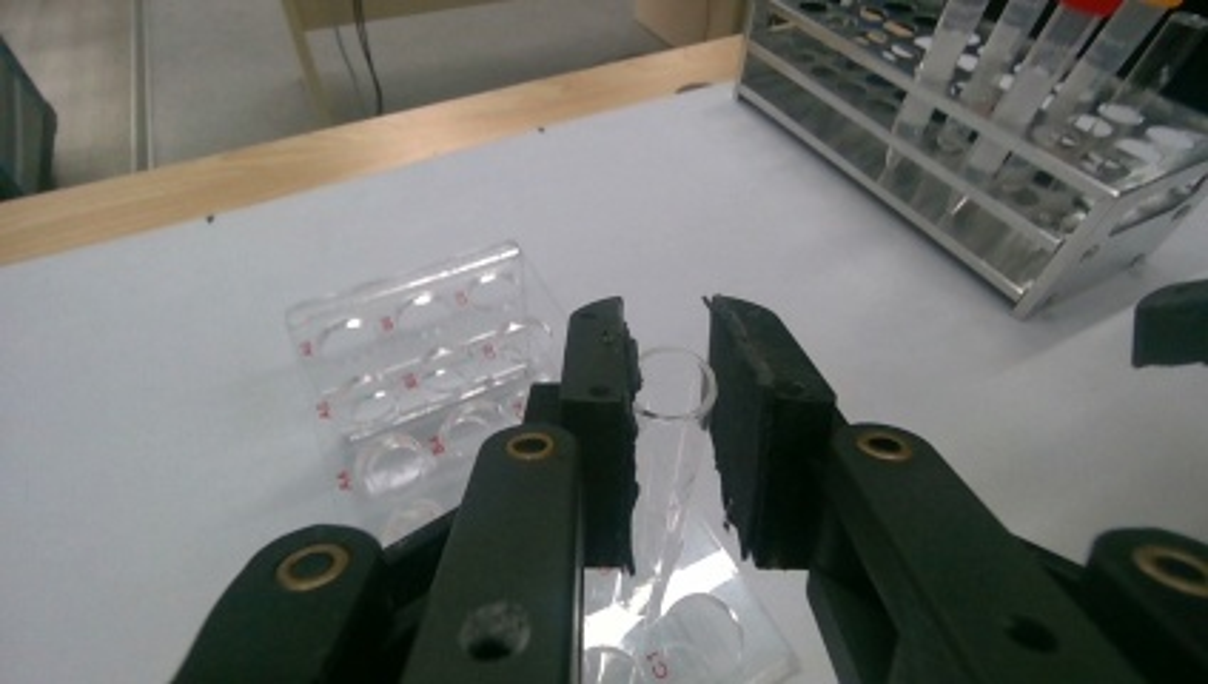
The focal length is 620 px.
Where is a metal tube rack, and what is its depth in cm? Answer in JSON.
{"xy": [1089, 198], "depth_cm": 25.4}
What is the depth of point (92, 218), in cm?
36.2
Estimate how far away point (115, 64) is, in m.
1.906
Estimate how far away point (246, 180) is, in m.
0.390
